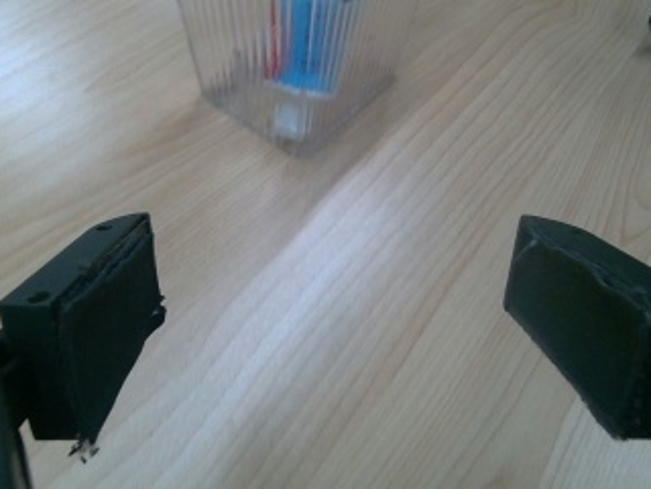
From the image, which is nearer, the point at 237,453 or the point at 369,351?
the point at 237,453

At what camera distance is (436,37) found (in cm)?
30.7

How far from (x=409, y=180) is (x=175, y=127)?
0.444 ft

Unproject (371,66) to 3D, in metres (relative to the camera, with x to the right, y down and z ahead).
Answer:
(0.025, -0.098, 0.245)

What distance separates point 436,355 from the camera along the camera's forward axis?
0.644ft

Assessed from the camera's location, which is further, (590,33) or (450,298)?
(590,33)

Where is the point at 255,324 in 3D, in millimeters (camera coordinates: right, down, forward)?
(-31, 36, 195)

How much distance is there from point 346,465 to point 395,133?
17.7cm

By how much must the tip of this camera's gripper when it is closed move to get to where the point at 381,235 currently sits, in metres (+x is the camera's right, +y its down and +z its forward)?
(0.023, -0.007, 0.112)

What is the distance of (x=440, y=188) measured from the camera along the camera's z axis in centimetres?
24.2

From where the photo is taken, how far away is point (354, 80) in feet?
0.78

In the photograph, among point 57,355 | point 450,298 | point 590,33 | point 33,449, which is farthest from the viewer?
point 590,33

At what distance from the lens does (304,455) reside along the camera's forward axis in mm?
172

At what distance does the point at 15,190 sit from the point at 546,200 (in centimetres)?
28.0

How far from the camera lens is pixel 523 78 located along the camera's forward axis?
293 mm

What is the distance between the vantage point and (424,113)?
27.0 centimetres

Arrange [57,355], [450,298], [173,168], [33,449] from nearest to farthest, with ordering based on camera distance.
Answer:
[57,355] < [33,449] < [450,298] < [173,168]

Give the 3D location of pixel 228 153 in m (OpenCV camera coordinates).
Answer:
(-0.053, -0.050, 0.242)

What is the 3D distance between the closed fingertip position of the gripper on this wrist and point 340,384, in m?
0.09

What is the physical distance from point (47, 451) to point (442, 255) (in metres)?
0.19

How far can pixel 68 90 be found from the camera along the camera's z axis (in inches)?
10.06

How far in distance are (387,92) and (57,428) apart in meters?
0.26

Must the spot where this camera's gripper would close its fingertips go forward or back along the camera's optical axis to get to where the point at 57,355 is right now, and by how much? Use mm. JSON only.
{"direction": "back", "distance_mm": 47}

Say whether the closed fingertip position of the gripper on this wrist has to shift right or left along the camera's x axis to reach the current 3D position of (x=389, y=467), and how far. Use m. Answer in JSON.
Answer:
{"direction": "right", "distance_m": 0.020}

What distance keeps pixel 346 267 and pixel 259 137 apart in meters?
0.09

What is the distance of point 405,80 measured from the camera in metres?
0.28
